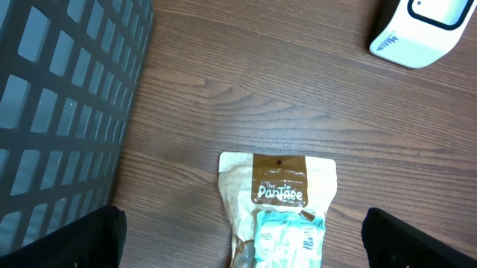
Tell me how to nudge the arm so it's aiming right at the barcode at (x=308, y=230).
A: left by 0.079 meters; down by 0.144 meters
B: right by 0.079 meters; down by 0.144 meters
C: right by 0.079 meters; up by 0.144 meters
D: left by 0.079 meters; up by 0.144 meters
B
Check whether the snack pouch at (x=277, y=188) sits less than 0.1 meters away from the jaw tips.
A: No
B: Yes
A
Camera distance of the barcode at (x=308, y=230)?
A: 0.272 meters
B: 0.539 meters
A
